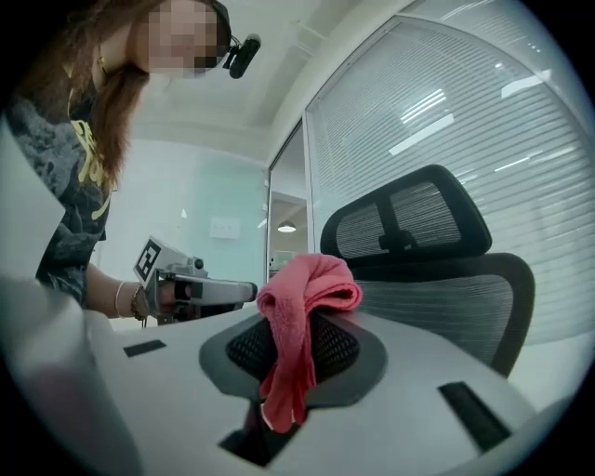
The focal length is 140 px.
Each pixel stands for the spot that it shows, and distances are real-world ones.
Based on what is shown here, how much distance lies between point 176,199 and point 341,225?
5.274 ft

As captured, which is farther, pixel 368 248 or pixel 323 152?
pixel 323 152

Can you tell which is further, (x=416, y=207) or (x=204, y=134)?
(x=204, y=134)

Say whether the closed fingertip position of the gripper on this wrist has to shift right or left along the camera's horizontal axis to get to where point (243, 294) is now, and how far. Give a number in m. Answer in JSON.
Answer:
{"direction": "left", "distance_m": 0.055}

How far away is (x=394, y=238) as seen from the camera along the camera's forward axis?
0.878 ft

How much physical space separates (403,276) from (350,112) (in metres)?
0.830

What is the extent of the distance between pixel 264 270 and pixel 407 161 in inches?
58.28

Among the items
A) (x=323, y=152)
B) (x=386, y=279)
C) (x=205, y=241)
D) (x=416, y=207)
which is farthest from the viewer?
(x=205, y=241)

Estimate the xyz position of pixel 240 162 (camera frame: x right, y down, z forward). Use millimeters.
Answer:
(-743, -932, 1604)

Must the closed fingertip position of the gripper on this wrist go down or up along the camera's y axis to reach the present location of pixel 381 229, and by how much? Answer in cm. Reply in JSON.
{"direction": "up", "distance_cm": 6.6}

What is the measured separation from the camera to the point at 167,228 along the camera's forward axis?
1.058 metres

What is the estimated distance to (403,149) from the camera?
369 millimetres

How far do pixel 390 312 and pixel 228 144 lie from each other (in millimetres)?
2376

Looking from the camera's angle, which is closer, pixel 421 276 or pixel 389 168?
pixel 421 276

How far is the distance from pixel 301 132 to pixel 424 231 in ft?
4.646

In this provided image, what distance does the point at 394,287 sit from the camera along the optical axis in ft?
0.955

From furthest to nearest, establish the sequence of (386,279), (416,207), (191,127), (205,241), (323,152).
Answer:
(191,127)
(205,241)
(323,152)
(386,279)
(416,207)

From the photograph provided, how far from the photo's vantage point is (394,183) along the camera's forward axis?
0.828 feet

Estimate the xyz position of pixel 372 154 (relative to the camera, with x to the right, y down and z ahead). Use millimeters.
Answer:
(300, -325, 484)

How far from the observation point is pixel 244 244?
4.683 feet

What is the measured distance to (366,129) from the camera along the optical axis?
504 millimetres

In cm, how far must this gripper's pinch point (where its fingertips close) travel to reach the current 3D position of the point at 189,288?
12.1

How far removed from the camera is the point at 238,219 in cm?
144.3

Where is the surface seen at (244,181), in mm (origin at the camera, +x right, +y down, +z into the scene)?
(-657, -644, 1576)

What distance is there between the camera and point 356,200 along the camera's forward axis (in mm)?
342

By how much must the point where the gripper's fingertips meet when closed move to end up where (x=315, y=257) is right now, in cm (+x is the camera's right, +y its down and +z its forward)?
(2.0, -3.6, 0.0)

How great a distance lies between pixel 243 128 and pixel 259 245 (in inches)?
76.14
